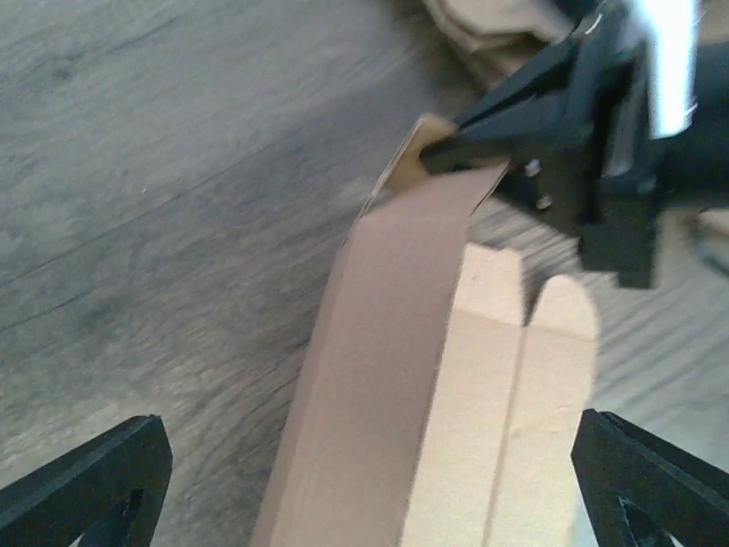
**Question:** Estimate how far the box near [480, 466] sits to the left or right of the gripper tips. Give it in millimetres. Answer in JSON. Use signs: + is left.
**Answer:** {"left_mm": -68}

